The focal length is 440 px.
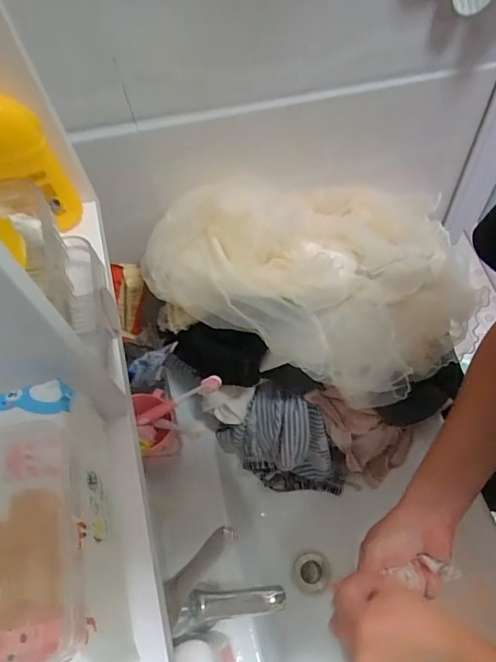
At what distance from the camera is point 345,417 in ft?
1.97

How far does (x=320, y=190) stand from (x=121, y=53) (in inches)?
10.26

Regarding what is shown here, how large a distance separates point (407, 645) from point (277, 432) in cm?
33.7

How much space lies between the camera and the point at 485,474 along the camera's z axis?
418 mm

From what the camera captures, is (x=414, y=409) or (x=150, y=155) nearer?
(x=150, y=155)

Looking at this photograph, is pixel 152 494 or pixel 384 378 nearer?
pixel 384 378

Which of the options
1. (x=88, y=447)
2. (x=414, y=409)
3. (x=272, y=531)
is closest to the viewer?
(x=88, y=447)

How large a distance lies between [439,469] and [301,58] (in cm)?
45.0

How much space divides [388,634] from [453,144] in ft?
1.89

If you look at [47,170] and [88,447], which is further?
[47,170]

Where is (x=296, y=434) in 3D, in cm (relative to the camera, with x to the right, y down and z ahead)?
(7.4, 15.4, 63.5)

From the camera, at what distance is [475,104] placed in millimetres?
546

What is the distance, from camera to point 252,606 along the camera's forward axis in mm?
439

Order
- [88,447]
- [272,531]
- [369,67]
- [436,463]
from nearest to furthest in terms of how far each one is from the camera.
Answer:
1. [88,447]
2. [436,463]
3. [369,67]
4. [272,531]

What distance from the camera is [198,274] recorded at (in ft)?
1.69

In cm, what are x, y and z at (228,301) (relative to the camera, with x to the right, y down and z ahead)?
(-2.0, -3.0, 50.6)

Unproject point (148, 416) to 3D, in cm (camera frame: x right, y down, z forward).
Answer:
(-12.5, 11.2, 57.7)

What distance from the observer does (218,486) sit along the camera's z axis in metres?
0.69

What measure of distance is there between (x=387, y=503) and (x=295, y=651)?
0.27 meters

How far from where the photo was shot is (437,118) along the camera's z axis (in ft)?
1.81

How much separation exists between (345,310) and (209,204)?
19.6cm

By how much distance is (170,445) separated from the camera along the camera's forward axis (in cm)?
56.5

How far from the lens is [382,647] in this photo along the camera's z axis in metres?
0.35
